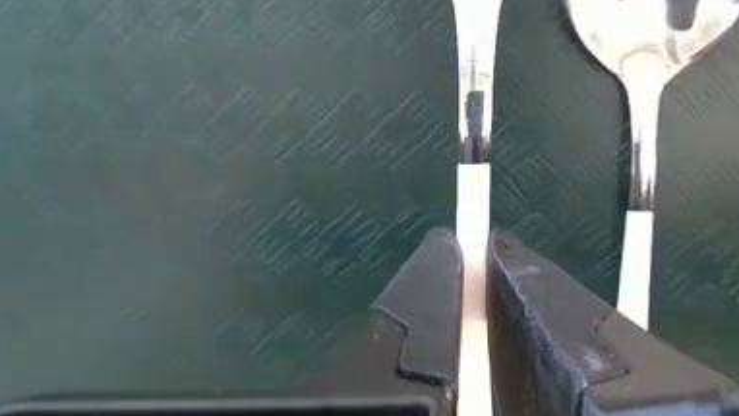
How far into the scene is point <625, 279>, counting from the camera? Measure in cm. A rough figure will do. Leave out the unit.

12

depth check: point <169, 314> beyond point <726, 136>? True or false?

True

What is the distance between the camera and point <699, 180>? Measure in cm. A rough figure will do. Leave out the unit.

12

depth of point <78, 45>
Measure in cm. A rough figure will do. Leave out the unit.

14

